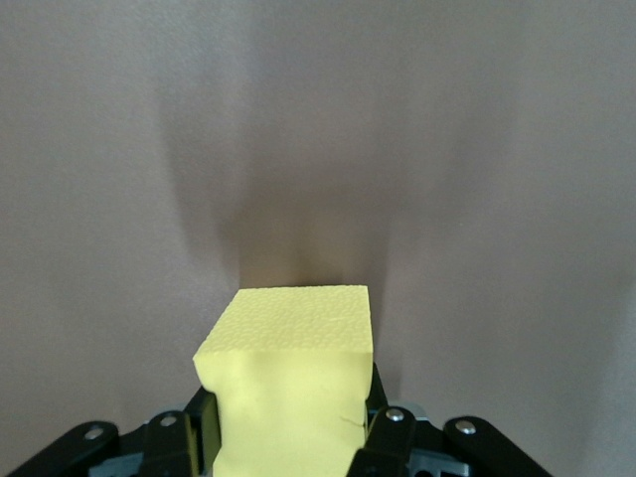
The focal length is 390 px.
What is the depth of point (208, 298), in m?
0.182
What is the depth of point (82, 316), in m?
0.180
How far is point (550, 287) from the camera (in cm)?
19.5
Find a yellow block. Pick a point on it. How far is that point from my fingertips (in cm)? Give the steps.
Where the fingertips would meet: pixel (294, 380), depth ≈ 16.4 cm
Yellow block: pixel (285, 358), depth ≈ 12.0 cm
Ahead = object depth - fingertip depth = 12.0 - 16.4 = -4.4 cm
Right of the fingertips ≈ 0.0 cm
Down from the fingertips ≈ -2.3 cm
Straight-line distance = √(ahead² + right² + down²) = √((-4.4)² + 0.0² + (-2.3)²) = 5.0 cm
